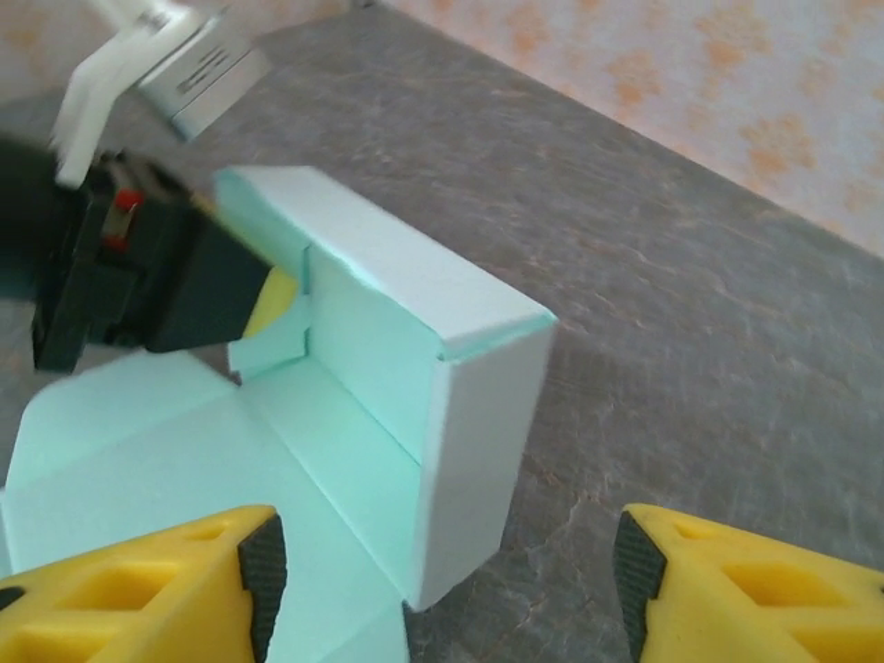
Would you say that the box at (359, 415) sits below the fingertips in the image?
no
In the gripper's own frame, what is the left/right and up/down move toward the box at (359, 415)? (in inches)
left 1.6 inches, then down 2.9 inches
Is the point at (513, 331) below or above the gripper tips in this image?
above
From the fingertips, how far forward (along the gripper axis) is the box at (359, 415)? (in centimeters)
13.7 centimeters
